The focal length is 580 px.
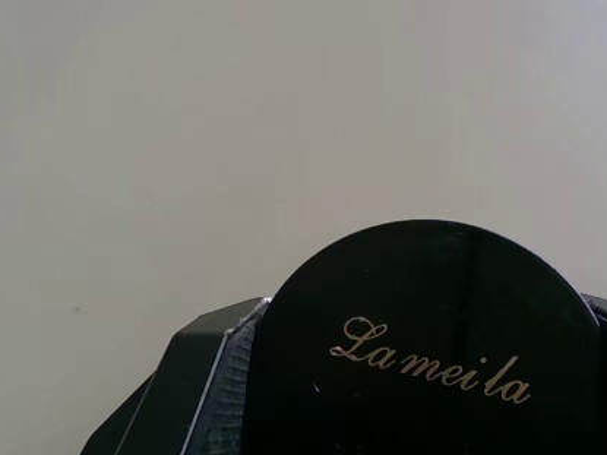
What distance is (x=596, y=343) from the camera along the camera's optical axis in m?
0.07

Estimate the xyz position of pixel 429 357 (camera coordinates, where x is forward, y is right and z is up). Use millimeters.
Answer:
(78, 17, -18)

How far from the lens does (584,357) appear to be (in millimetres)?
73

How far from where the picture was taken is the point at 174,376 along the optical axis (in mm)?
71

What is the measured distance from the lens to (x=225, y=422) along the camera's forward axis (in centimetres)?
7.2

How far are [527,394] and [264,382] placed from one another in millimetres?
36

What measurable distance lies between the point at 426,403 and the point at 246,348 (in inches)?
1.05

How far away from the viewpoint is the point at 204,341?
3.05 inches

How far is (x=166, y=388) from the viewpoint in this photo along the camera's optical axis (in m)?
0.07

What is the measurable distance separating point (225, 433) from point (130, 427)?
12 mm

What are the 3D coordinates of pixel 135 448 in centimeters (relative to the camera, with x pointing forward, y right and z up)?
(6.2, -1.8, -2.3)

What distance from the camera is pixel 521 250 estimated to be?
0.08m

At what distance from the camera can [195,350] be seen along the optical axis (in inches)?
2.98

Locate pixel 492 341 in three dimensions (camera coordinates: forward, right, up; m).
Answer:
(0.077, 0.026, -0.016)

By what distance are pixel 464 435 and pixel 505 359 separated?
0.039ft

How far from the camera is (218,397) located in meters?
0.07
